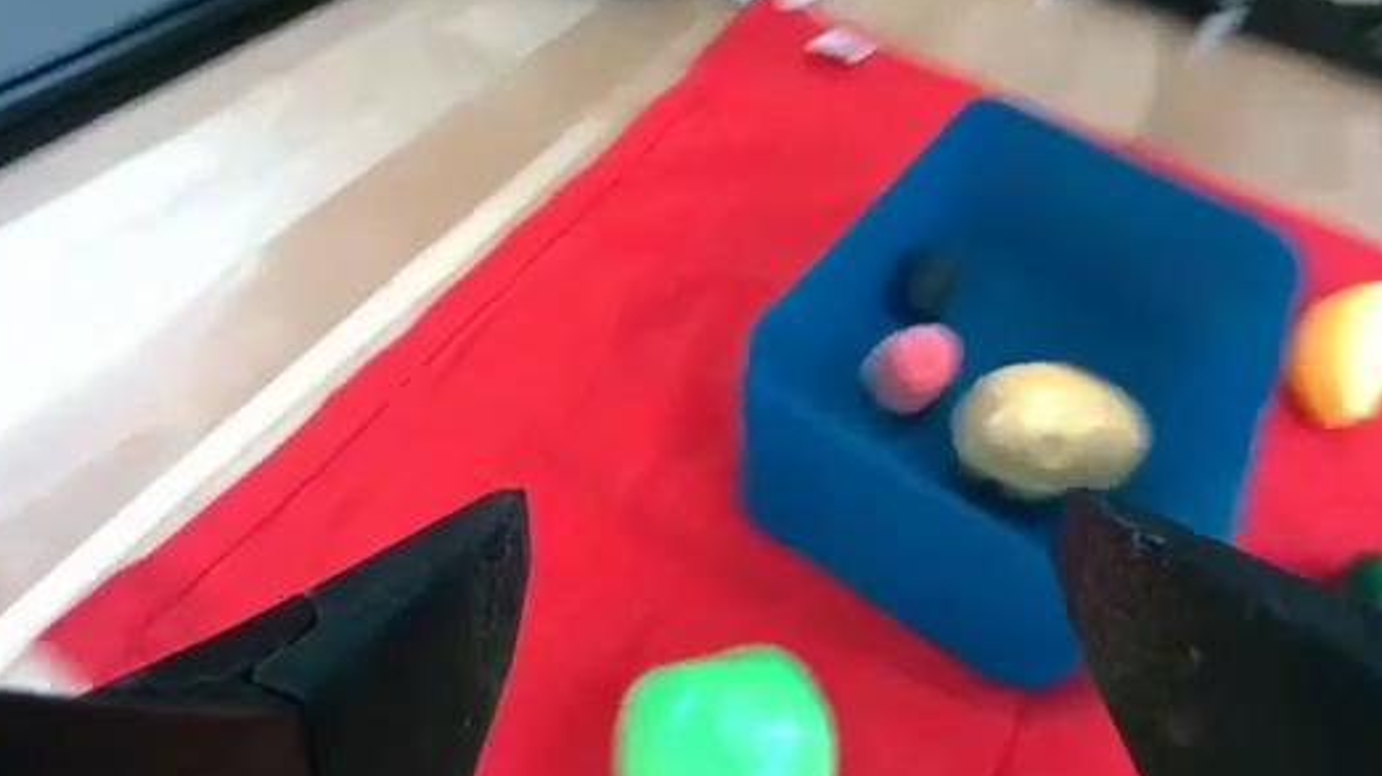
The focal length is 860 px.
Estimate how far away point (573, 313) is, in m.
0.299
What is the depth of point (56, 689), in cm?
18.9
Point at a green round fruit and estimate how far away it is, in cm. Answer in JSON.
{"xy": [726, 745], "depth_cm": 18.0}
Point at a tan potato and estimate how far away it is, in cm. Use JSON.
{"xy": [1049, 425], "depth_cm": 26.4}
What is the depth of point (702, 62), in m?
0.428
